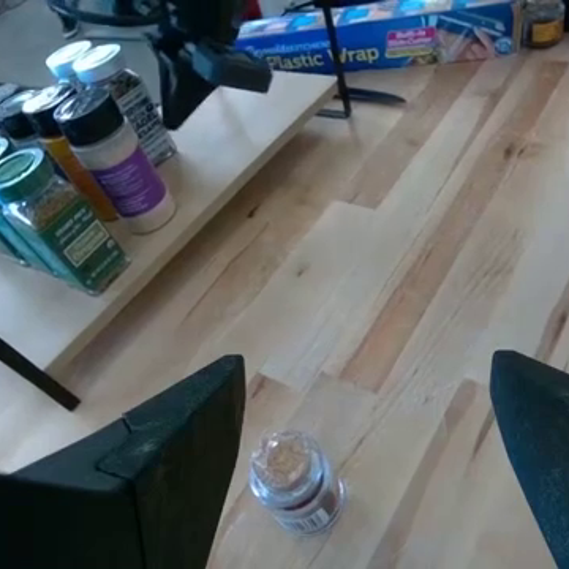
Lining up with the small jar @ (101, 71) — what's the left/right and up/down move for the gripper?

left: 19.1 cm; up: 8.1 cm

Lining up with the spice jar @ (296, 484) — what's the left/right and up/down move for the gripper?

left: 2.0 cm; down: 11.9 cm

How far does the arm still need to advance before the fingertips are even with the small jar @ (101, 71)?

36.8 cm

Distance from the jaw tips to the spice jar @ (296, 484) along the approach axis?

10.5 cm

